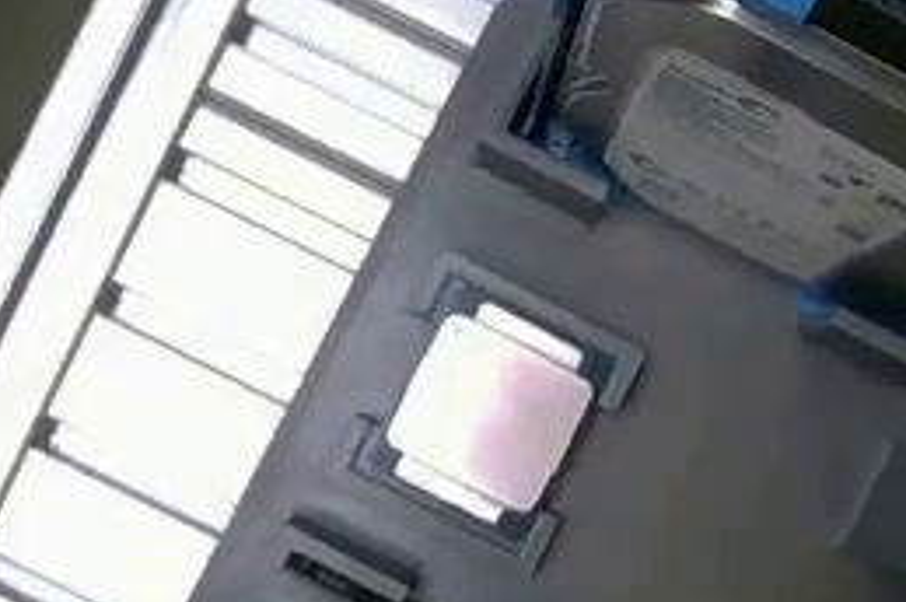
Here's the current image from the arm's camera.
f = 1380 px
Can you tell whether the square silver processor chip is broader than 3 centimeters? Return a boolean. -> true
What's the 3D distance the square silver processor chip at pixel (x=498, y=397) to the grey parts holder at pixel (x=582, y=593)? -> around 5.7 centimeters
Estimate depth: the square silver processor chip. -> around 34.2 centimeters
